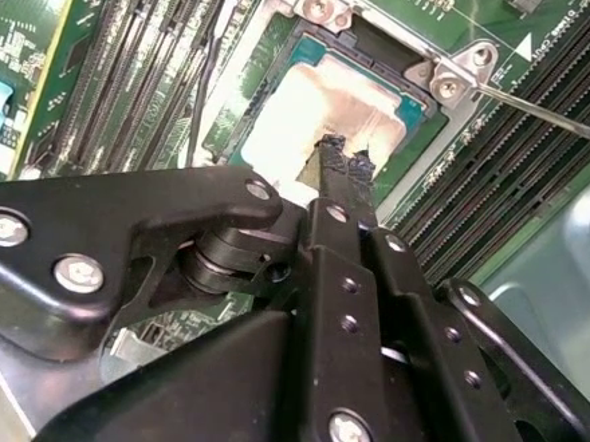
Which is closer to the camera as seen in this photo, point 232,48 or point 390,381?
point 390,381

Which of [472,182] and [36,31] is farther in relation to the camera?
[472,182]

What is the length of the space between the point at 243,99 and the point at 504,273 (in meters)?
0.12

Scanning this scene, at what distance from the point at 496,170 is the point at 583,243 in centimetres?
3.9

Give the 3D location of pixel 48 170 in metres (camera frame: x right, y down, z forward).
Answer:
(-0.083, -0.017, 0.178)

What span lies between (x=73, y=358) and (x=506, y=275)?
6.89 inches

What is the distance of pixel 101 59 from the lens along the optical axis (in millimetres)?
162

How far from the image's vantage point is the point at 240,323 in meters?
0.08

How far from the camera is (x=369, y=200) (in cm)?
14.6

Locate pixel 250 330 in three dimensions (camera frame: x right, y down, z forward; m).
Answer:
(-0.007, 0.016, 0.080)

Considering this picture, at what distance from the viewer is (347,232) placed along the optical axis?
4.56 inches

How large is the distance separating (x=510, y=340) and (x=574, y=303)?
79 mm

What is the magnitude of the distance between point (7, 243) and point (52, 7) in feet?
0.39

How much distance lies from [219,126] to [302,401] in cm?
12.6

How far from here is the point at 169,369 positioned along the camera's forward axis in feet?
0.22

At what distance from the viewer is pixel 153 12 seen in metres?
0.15

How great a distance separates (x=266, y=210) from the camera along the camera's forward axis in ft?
0.36

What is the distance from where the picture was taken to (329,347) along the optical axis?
2.92 inches

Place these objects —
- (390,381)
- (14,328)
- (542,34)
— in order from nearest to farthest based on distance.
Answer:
(14,328) → (390,381) → (542,34)

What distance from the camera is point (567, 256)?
0.18 meters

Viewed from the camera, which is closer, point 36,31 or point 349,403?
point 349,403

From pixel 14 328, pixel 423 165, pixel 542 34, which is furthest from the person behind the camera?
pixel 423 165

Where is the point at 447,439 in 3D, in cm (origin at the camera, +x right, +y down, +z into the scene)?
(2.2, 3.1, 7.5)
